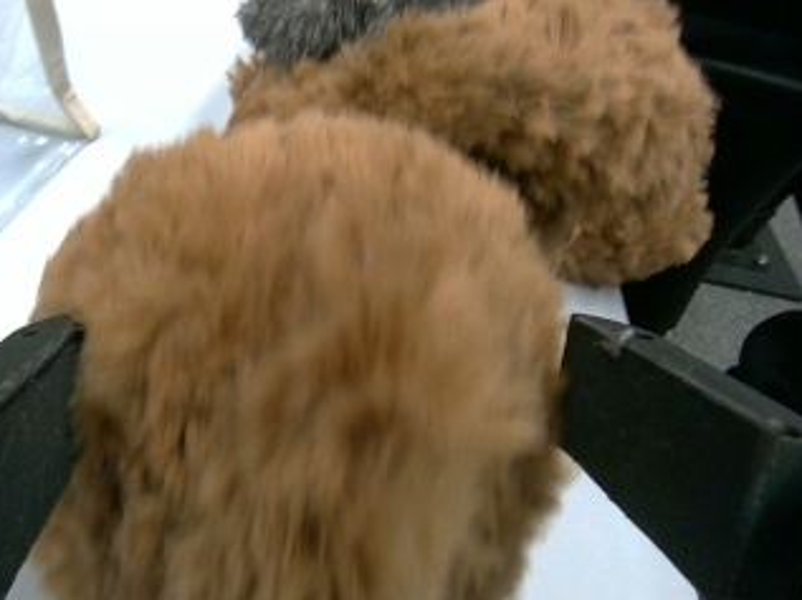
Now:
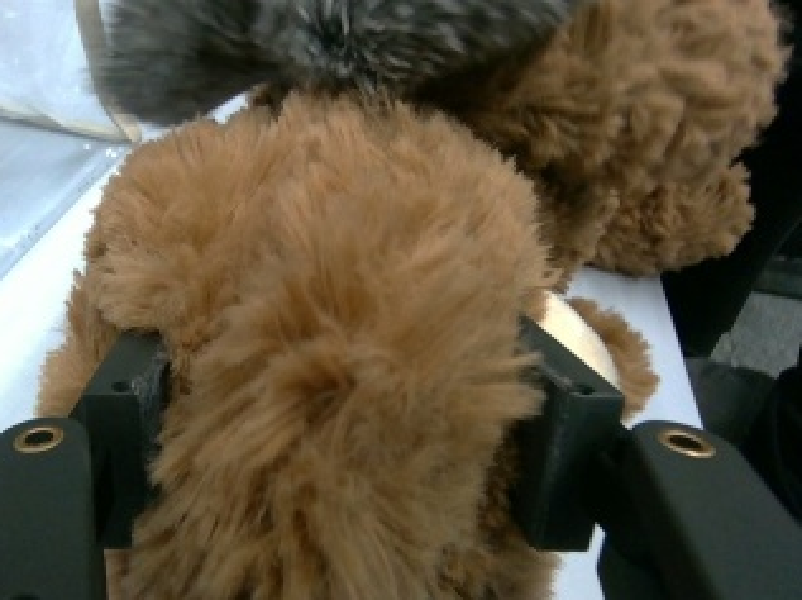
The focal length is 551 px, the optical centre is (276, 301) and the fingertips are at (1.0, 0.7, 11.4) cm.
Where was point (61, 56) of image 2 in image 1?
[11, 44]
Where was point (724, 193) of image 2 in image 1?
[683, 200]
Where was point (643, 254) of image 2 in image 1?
[607, 261]
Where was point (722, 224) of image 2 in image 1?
[680, 229]
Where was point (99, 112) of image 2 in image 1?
[53, 105]
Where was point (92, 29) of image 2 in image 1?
[42, 19]
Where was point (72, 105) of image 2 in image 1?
[22, 96]
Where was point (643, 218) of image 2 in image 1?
[605, 224]
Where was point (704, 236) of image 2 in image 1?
[664, 242]
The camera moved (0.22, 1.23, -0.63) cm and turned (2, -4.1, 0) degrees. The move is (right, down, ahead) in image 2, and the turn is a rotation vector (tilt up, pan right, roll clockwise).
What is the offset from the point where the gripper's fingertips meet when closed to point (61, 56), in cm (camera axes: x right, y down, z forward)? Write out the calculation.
In image 1: (11, 44)
Lens distortion: small
Without the rotation = (11, 44) rotated by (-2, 4.1, 0) degrees = (62, 74)
Parallax in y = 74 - 56 = 18 px
Pixels from centre = 74 - 301 = -227 px
Depth = (focal length · move down - pixels from centre · move ahead) / parallax = (551 · 1.23 - (-227) · (-0.63)) / 18 = (677.73 - 143.01) / 18 = 534.72 / 18 = 29.7 cm
Right of the camera = (x - centre x) · depth / focal length = (61 - 276) · 29.7 / 551 = -11.6 cm
Down from the camera = (y - centre y) · depth / focal length = (56 - 301) · 29.7 / 551 = -13.2 cm
From the fingertips = (right, down, depth) - fingertips = (-11.6, -13.2, 29.7) - (1.0, 0.7, 11.4) = (-12.6, -13.9, 18.3) cm
Between the fingers? no
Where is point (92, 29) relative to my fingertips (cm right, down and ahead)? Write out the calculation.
In image 1: (42, 19)
Lens distortion: small
Without the rotation = (42, 19) rotated by (-2, 4.1, 0) degrees = (91, 50)
Parallax in y = 50 - 29 = 21 px
Pixels from centre = 50 - 301 = -251 px
Depth = (focal length · move down - pixels from centre · move ahead) / parallax = (551 · 1.23 - (-251) · (-0.63)) / 21 = (677.73 - 158.13) / 21 = 519.6 / 21 = 24.7 cm
Right of the camera ≈ -8.3 cm
Down from the camera ≈ -12.3 cm
From the fingertips = (right, down, depth) - fingertips = (-8.3, -12.3, 24.7) - (1.0, 0.7, 11.4) = (-9.3, -13.0, 13.3) cm
Between the fingers? no
